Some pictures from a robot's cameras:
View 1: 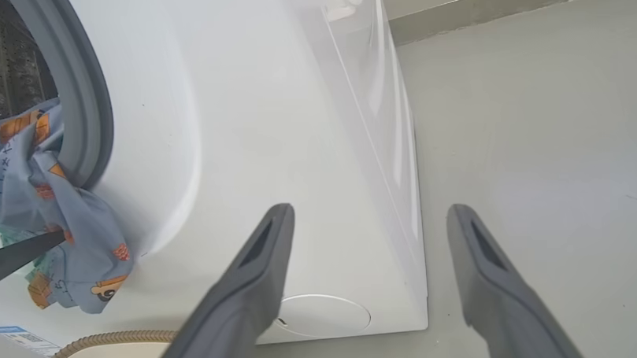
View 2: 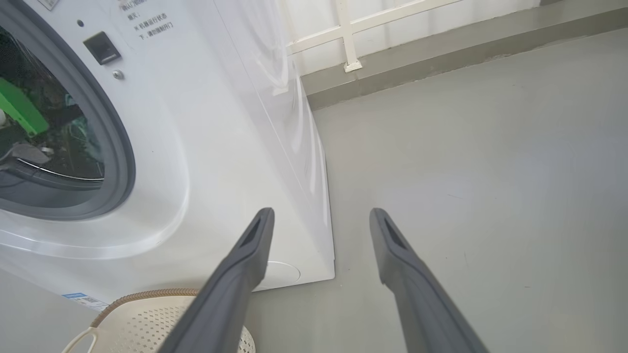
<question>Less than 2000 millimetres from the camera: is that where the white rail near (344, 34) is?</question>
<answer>Yep.</answer>
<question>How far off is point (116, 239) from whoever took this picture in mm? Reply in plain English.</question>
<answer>365 millimetres, roughly.</answer>
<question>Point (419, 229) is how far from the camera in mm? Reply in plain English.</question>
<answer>I'd estimate 475 millimetres.</answer>
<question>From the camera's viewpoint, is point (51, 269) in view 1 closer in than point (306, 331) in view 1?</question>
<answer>Yep.</answer>
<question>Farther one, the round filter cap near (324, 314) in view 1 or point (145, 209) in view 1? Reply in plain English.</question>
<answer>The more distant is the round filter cap near (324, 314) in view 1.</answer>
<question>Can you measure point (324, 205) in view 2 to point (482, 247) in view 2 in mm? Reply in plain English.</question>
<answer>Around 290 millimetres, point to point.</answer>
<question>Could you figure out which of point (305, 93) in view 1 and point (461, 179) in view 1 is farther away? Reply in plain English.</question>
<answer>Point (461, 179) in view 1 is further away.</answer>
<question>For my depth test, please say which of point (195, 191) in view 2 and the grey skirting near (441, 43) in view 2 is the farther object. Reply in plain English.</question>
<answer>That's the grey skirting near (441, 43) in view 2.</answer>
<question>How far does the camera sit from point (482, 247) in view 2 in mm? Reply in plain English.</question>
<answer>The depth is 414 millimetres.</answer>
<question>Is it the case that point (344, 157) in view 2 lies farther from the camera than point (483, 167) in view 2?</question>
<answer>Yep.</answer>
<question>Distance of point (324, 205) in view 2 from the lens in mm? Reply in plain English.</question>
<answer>Point (324, 205) in view 2 sits about 485 millimetres away.</answer>
